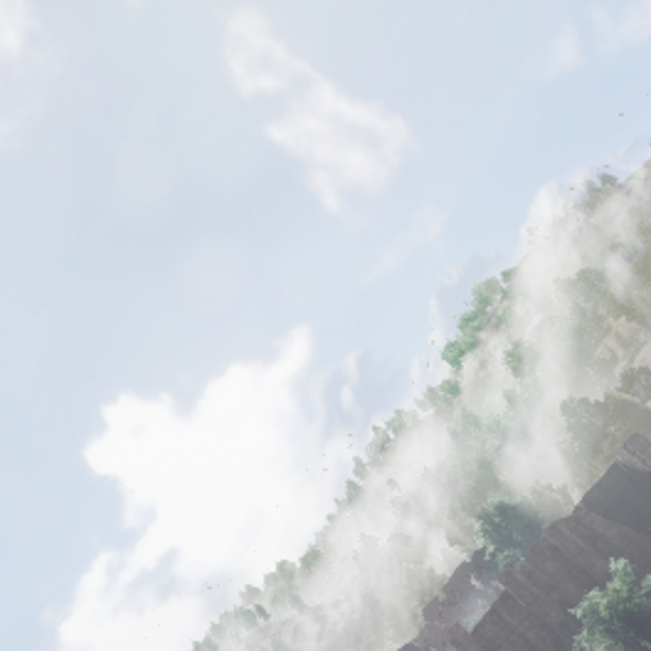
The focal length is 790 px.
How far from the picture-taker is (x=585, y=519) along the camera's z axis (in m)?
57.1

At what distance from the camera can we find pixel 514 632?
181 ft

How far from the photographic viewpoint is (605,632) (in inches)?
1771

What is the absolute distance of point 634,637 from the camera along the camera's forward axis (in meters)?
46.5

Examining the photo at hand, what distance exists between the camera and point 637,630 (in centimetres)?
4647

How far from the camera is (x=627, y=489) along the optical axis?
66797 mm

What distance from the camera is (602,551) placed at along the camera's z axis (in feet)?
185
